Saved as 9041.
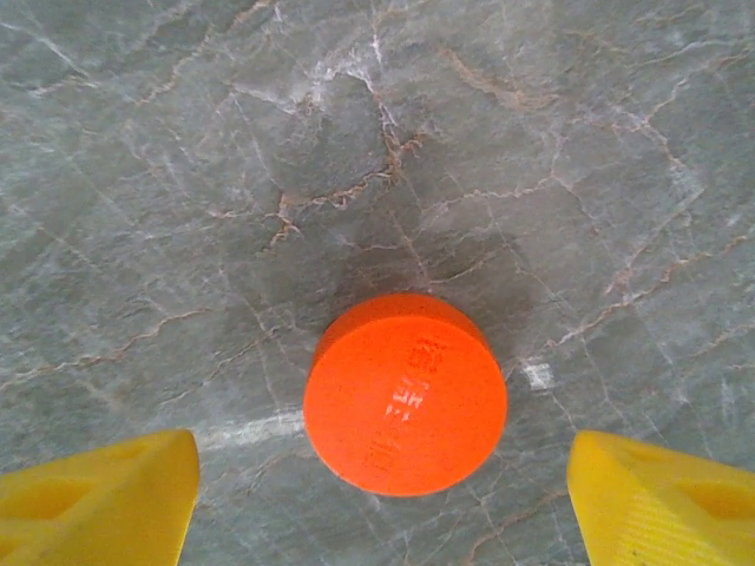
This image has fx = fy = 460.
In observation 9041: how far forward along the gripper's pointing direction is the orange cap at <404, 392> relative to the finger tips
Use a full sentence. The approach depth from the fingertips to the orange cap at <404, 392> is about 1.9 centimetres.
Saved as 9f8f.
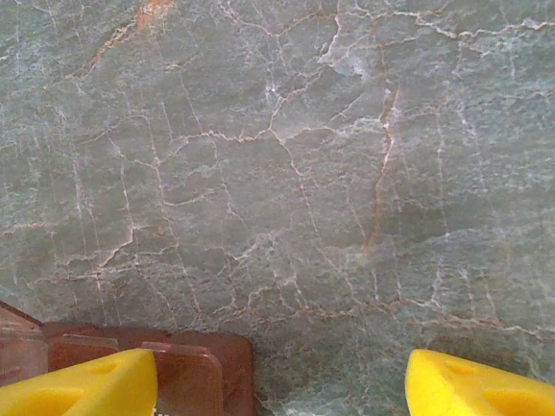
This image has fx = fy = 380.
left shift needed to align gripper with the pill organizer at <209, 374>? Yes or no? Yes
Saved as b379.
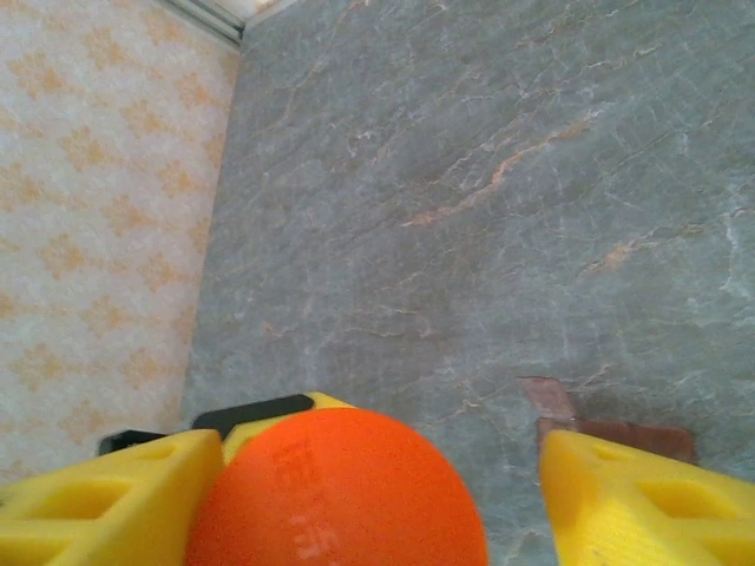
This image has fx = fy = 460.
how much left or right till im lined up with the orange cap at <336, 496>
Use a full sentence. The left/right displacement of the orange cap at <336, 496> relative to the tool tip is 0.8 centimetres to the left.
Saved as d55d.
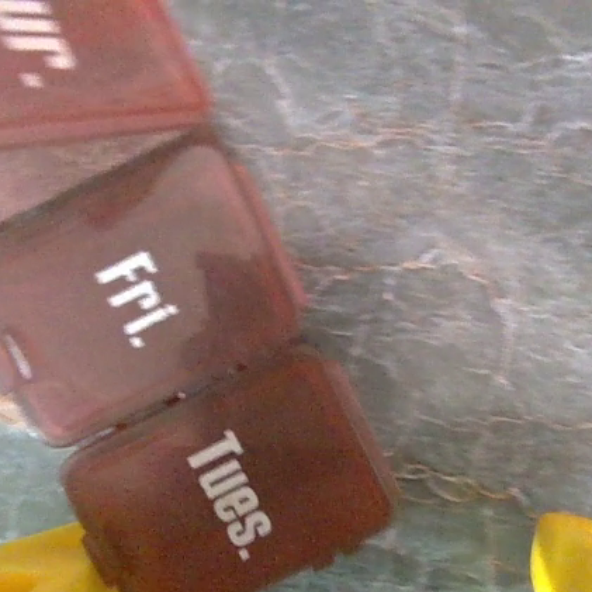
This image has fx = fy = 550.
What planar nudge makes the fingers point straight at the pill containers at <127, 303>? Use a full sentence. Lining the jaws up with the pill containers at <127, 303> requires a translation of 2.7 centimetres to the left and 4.6 centimetres up.
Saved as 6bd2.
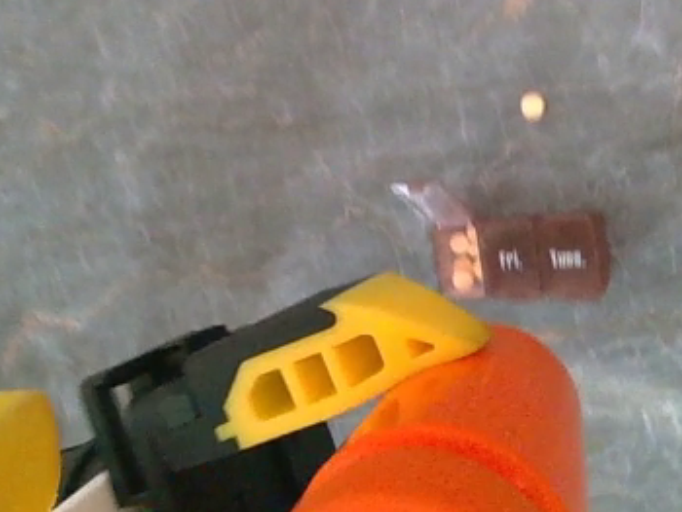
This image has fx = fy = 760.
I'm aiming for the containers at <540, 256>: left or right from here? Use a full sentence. To bring the tool in line with the containers at <540, 256>, nudge it right.
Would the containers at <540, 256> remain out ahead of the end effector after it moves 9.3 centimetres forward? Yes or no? Yes
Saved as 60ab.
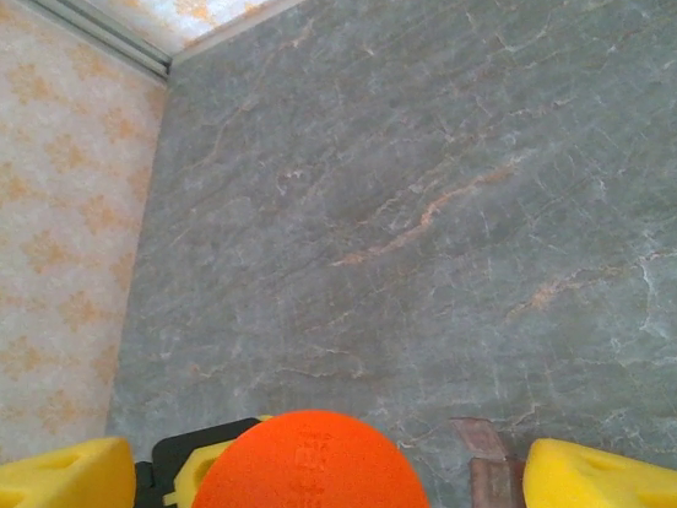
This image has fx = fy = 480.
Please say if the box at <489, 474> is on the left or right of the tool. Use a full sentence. For alignment with the box at <489, 474>, the direction of travel is right.
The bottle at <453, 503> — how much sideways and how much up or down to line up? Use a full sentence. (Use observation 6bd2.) In its own frame, the gripper should go toward the bottle at <453, 503> by 0.7 centimetres to the right and 2.0 centimetres down.
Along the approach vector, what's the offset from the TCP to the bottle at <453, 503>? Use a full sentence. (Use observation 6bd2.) The forward distance from the fingertips along the gripper's axis to the bottle at <453, 503> is 0.5 centimetres.
